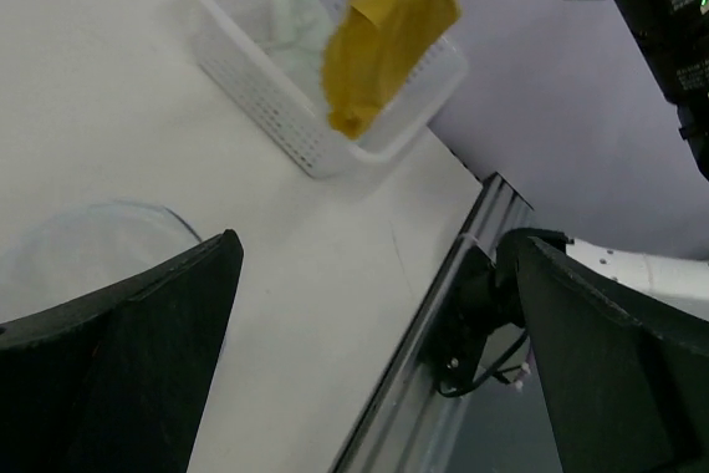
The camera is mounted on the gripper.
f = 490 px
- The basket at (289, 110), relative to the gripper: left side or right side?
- left
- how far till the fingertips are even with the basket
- about 28.5 cm
